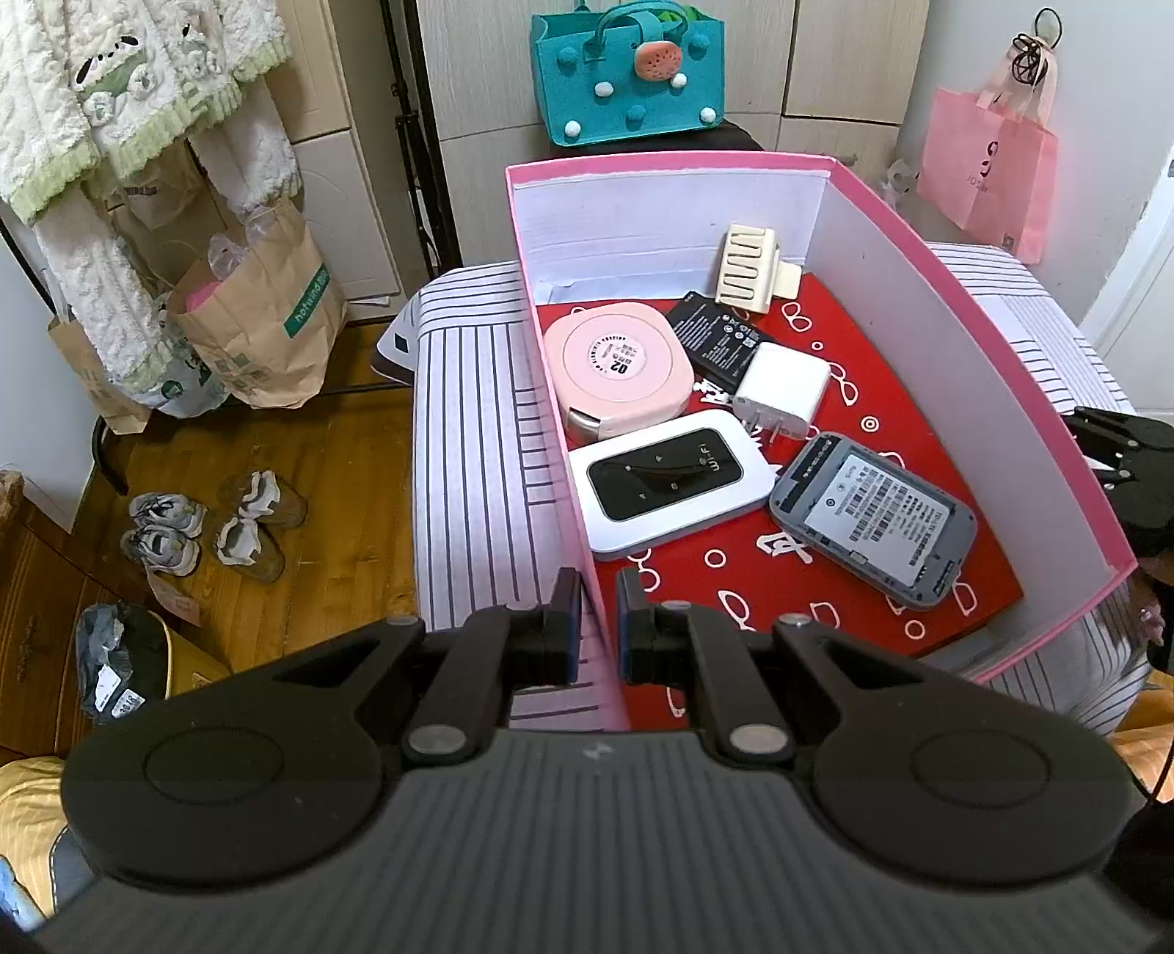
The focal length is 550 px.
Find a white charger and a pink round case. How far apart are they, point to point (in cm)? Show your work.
White charger: at (782, 390), depth: about 27.2 cm
Pink round case: at (617, 360), depth: about 27.8 cm
Offset across the image: about 8.7 cm
Depth offset = 27.8 - 27.2 = 0.6 cm
Distance = sqrt(offset across the image^2 + depth offset^2) = sqrt(8.7^2 + 0.6^2) = 8.7 cm
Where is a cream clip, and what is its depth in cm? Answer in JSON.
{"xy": [749, 268], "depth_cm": 30.8}
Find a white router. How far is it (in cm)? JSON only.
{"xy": [672, 481], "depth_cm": 25.4}
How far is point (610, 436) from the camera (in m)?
0.273
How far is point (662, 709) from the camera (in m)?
0.196
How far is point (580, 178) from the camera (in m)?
0.278
